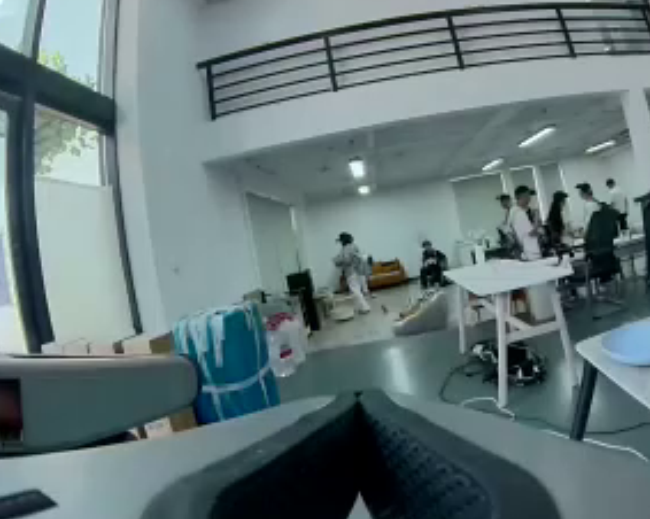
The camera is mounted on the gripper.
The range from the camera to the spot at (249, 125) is 144 in.
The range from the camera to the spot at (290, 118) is 141 in.
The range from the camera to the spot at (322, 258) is 267 in.
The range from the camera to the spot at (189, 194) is 138 in.
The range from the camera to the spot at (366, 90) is 134 in.
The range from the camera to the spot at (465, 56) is 132 in.
